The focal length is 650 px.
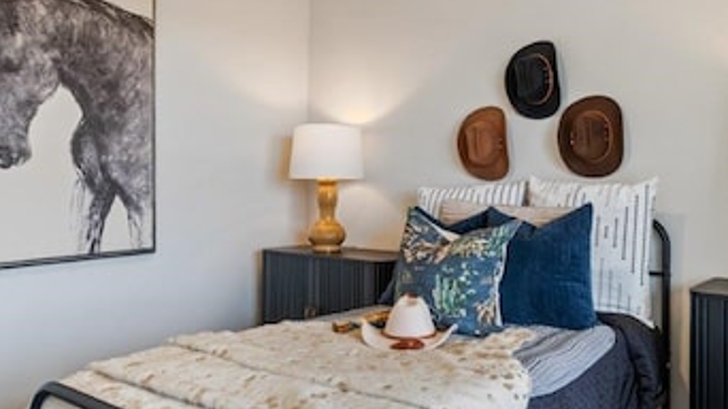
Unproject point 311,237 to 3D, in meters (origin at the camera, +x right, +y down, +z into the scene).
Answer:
(-0.28, 0.18, 3.72)

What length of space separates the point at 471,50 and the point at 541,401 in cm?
206

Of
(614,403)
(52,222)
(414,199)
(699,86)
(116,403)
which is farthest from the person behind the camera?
(414,199)

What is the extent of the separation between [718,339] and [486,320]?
84 centimetres

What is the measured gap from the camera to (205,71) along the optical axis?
144 inches

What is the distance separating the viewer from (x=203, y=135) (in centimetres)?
365

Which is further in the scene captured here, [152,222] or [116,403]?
[152,222]

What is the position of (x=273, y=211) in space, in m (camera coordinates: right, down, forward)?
(-0.54, 0.04, 4.05)

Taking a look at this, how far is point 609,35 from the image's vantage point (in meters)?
2.83

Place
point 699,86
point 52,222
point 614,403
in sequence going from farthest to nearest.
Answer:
point 52,222 > point 699,86 > point 614,403

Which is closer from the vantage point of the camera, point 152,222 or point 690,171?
point 690,171

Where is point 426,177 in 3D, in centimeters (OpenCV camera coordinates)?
(36, -15, 358)

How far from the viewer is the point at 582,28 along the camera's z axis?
115 inches

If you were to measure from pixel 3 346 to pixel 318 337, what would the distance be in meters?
1.59

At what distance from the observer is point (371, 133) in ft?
12.6

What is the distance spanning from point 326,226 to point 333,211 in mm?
138

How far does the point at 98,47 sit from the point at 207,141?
2.43 ft

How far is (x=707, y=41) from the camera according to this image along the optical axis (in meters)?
2.55

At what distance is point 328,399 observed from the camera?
158 centimetres

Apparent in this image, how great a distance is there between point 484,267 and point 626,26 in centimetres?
134

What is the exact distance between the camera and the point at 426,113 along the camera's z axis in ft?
11.7

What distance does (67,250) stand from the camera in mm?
3142
